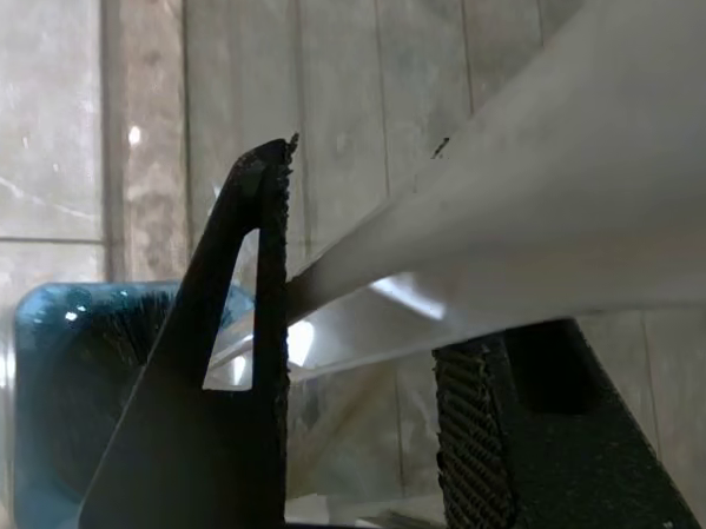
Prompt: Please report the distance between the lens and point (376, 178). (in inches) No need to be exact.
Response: 21

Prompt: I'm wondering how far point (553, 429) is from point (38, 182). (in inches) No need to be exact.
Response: 17

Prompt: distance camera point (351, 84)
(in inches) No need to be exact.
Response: 21

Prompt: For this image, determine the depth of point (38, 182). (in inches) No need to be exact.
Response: 17

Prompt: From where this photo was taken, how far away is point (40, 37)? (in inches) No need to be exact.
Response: 18

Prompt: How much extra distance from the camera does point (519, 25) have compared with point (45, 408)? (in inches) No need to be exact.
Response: 14

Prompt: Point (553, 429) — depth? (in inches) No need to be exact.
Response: 3

